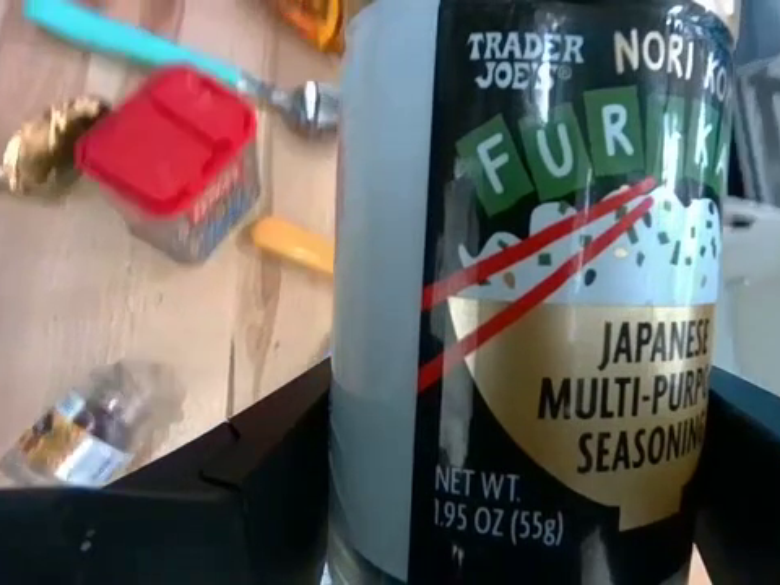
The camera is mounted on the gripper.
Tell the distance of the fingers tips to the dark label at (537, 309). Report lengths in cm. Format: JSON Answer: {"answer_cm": 5.0}
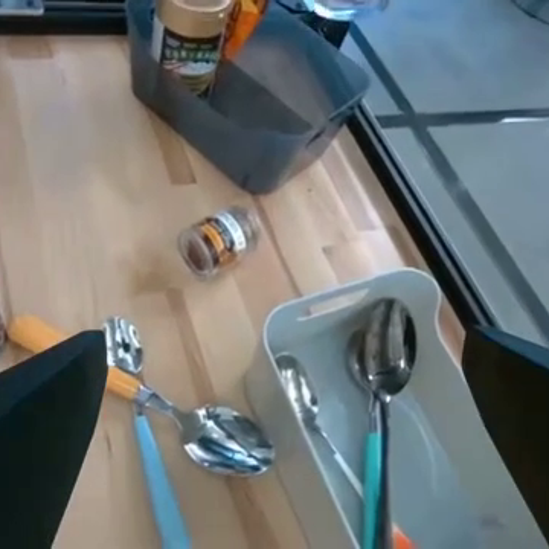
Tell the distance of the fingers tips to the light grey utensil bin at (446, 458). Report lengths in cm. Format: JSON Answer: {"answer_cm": 30.5}
